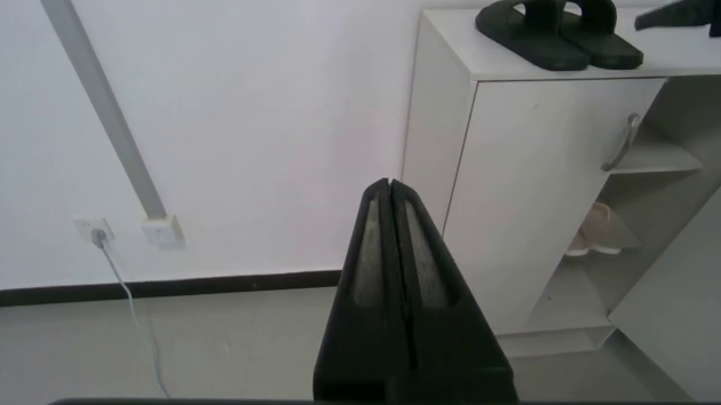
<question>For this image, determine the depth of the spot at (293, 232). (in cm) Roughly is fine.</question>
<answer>86cm</answer>
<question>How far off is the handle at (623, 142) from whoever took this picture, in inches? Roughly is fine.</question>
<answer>18in</answer>
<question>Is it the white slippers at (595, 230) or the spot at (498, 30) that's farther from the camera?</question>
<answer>the white slippers at (595, 230)</answer>
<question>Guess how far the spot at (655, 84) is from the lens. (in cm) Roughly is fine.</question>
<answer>42cm</answer>
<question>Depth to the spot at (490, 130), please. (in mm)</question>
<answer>429mm</answer>
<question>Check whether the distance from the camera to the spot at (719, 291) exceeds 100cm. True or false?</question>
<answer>false</answer>
